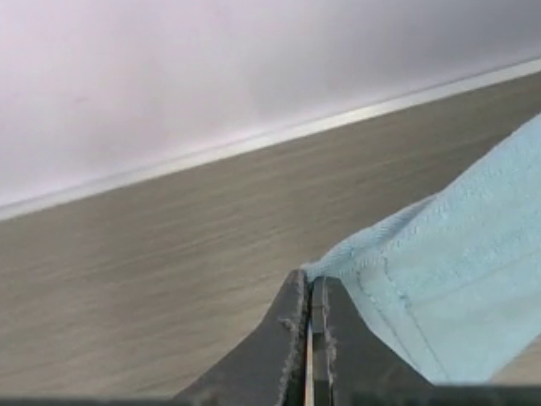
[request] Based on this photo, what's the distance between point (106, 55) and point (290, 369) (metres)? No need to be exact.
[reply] It comes to 0.36 m.
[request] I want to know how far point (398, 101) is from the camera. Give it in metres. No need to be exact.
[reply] Close to 0.55 m.
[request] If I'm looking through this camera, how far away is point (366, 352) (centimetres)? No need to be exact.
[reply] Estimated at 10 cm.
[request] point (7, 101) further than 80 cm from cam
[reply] No
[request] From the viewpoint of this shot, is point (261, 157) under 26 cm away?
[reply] No
